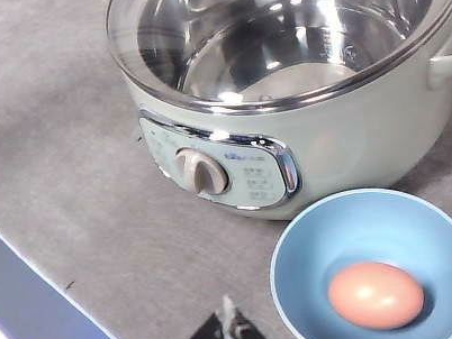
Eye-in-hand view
Input: What's the depth of the egg in this frame?
a) 18.8 centimetres
b) 32.0 centimetres
Output: b) 32.0 centimetres
Input: Can you estimate how wide the egg actually is?
a) 11.8 centimetres
b) 5.8 centimetres
c) 2.9 centimetres
d) 1.4 centimetres
Output: b) 5.8 centimetres
